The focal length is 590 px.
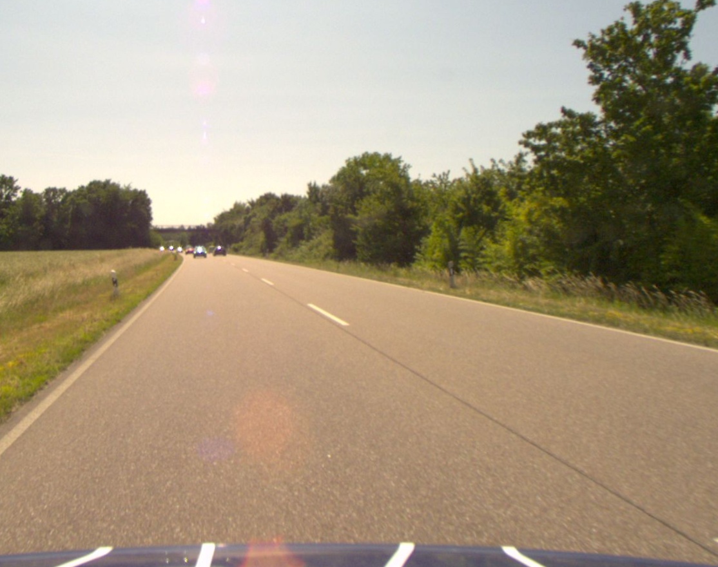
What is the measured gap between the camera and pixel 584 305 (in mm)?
16020

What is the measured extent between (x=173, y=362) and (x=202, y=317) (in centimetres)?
496

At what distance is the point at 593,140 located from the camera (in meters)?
17.8

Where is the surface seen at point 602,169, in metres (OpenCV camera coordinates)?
(5.81, -2.93, 16.87)

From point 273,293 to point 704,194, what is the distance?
41.0 feet

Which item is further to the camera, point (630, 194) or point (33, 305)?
point (630, 194)

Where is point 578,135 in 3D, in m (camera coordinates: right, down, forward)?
(5.61, -4.10, 17.96)

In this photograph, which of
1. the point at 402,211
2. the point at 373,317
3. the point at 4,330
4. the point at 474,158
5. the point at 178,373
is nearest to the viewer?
the point at 178,373

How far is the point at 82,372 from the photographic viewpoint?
726cm

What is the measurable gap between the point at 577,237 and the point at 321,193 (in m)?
55.9

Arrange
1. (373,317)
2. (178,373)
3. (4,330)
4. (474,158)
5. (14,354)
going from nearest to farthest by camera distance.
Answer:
(178,373), (14,354), (4,330), (373,317), (474,158)

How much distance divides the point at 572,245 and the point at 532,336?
9958mm

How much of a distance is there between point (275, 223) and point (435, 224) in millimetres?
43425

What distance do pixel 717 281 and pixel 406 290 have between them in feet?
25.3

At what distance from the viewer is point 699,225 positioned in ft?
51.1

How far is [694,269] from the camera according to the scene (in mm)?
16004

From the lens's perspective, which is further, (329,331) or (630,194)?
(630,194)

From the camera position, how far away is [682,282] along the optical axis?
16.3 metres

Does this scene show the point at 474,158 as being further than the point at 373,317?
Yes

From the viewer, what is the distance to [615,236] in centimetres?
1806

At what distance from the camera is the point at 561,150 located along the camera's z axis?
19352mm

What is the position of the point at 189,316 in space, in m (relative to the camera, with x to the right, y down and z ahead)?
(-4.04, 0.80, 13.21)

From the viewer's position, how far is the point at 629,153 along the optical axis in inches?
673
